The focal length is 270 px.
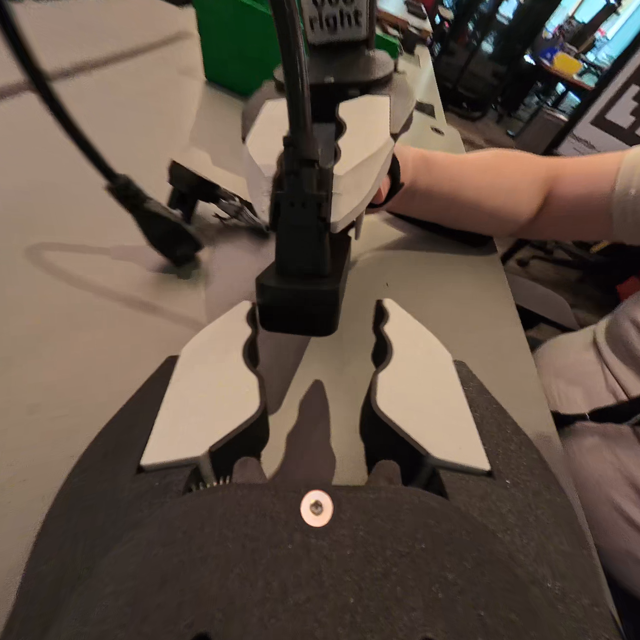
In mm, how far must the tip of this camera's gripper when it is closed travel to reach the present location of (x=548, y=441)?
231

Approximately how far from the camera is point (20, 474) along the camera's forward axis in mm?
126

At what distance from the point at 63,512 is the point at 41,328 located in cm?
16.6

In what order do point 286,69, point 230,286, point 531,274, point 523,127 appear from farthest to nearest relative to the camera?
point 523,127 > point 531,274 > point 230,286 > point 286,69

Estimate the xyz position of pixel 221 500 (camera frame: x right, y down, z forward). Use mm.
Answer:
(-18, 34, 50)

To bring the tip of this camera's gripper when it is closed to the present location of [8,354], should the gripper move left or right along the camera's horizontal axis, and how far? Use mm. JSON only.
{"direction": "left", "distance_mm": 174}

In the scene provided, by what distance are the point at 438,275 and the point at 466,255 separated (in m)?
0.074

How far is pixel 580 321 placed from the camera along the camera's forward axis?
1581 millimetres

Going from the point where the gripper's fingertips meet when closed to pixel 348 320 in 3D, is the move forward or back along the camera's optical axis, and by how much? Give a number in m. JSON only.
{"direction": "forward", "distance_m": 0.089}

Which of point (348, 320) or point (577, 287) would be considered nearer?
point (348, 320)

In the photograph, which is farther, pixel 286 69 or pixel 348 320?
pixel 348 320

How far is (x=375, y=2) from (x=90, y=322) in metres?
0.260

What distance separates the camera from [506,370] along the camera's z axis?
25.3 cm

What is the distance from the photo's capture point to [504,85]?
170.5cm

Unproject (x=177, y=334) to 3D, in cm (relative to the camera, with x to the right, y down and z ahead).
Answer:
(-9.7, 1.0, 18.4)

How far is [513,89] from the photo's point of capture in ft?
11.253

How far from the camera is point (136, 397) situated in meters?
0.075

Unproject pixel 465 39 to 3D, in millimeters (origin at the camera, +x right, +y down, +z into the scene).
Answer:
(841, -1624, 1556)

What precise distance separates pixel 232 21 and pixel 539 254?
2.327m

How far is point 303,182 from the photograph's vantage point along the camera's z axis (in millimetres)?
104

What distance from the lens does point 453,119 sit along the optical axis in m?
3.191

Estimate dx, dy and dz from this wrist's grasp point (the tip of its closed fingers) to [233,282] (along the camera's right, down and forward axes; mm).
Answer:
(-71, -23, 77)

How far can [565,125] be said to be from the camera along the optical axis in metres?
0.648

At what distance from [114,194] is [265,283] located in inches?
5.32

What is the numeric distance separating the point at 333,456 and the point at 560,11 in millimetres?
5992

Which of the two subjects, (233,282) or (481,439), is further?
(233,282)

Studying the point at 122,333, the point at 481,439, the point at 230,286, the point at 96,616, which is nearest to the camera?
the point at 96,616
